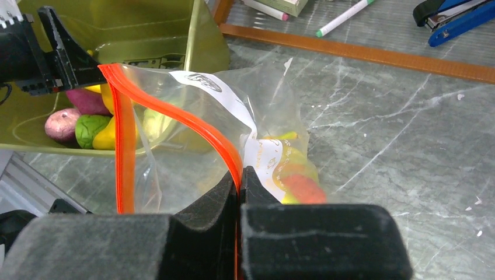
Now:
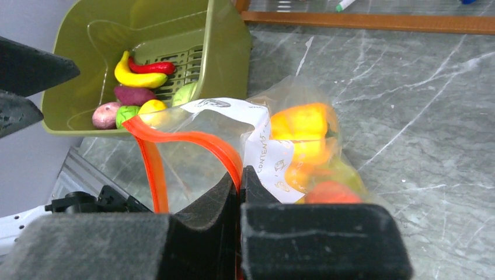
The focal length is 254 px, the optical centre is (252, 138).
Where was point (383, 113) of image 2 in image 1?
[356, 141]
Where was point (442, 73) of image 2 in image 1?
[410, 108]
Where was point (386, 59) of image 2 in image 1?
[360, 89]
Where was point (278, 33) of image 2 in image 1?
[257, 50]
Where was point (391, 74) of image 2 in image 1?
[365, 104]
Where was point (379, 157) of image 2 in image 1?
[351, 183]
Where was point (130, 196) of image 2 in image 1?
[88, 212]
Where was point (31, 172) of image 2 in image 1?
out of view
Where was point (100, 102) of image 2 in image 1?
[54, 109]
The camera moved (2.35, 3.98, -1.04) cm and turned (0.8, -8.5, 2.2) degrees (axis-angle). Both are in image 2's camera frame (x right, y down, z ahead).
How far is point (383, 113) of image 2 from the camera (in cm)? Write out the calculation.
Match in image 1: (356, 141)
Lens distortion: small
Without the rotation = (356, 141) rotated by (-0.8, 8.5, -2.2) degrees = (403, 140)
Disparity in y = 140 - 113 = 27 px
Pixels from centre = 140 - 138 = 2 px
Depth = (focal length * move down - pixels from centre * move ahead) / disparity = (254 * 3.98 - 2 * (-1.04)) / 27 = (1010.92 - (-2.08)) / 27 = 1013 / 27 = 37.5 cm
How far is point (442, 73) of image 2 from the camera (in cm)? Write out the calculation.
Match in image 1: (410, 108)
Lens distortion: small
Without the rotation = (410, 108) rotated by (-0.8, 8.5, -2.2) degrees = (466, 101)
Disparity in y = 101 - 73 = 28 px
Pixels from centre = 101 - 138 = -37 px
Depth = (focal length * move down - pixels from centre * move ahead) / disparity = (254 * 3.98 - (-37) * (-1.04)) / 28 = (1010.92 - 38.48) / 28 = 972.44 / 28 = 34.7 cm
